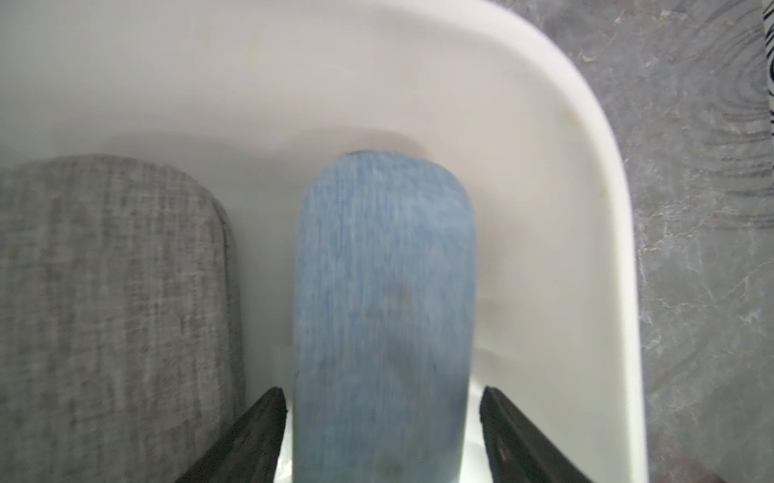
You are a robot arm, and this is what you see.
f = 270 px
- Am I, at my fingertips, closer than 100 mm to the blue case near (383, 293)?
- Yes
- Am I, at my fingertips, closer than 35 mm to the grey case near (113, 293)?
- No
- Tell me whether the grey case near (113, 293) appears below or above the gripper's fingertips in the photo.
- Above
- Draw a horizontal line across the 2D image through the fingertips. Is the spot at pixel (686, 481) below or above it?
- Below
